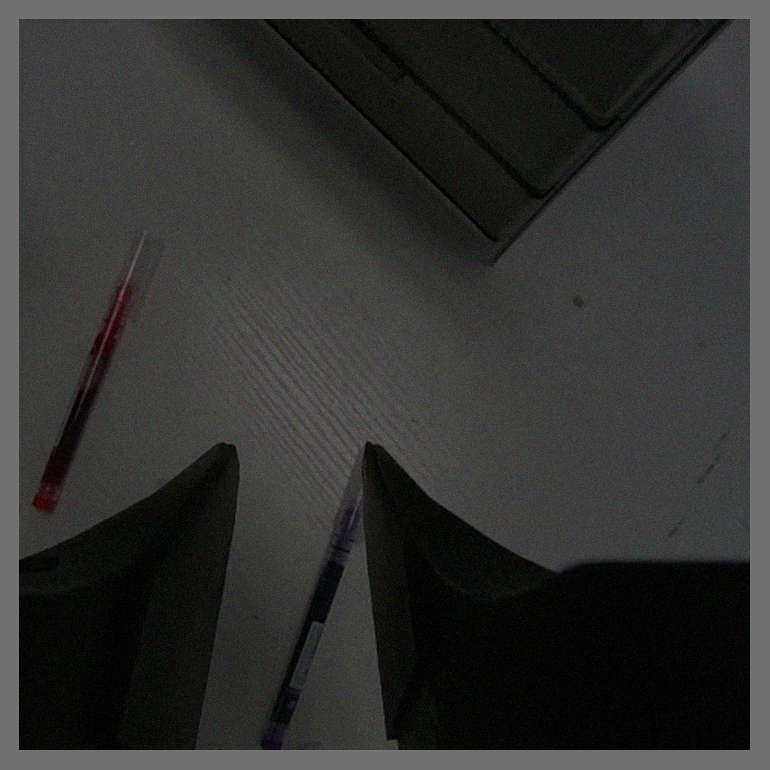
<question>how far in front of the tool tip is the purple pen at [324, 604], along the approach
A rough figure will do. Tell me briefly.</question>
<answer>Roughly 16 mm.</answer>
